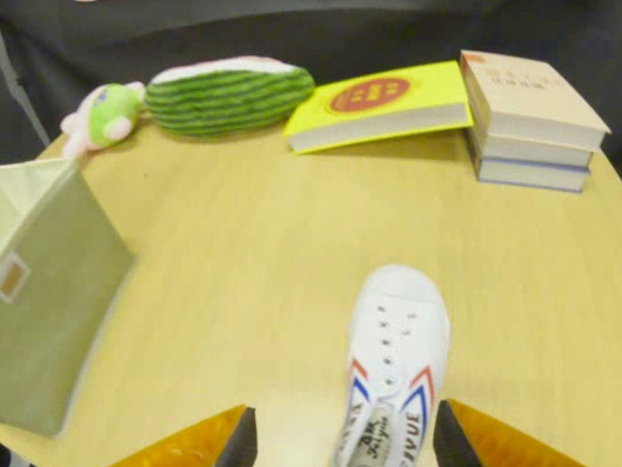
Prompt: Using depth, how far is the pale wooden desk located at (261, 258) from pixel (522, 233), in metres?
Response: 0.303

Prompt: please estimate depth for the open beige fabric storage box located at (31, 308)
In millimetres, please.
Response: 279

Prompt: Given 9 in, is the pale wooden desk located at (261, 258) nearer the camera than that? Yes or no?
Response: no

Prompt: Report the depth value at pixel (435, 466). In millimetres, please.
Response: 224

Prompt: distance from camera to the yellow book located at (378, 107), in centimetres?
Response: 49.8

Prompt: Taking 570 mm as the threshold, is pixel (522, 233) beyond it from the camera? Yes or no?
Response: no

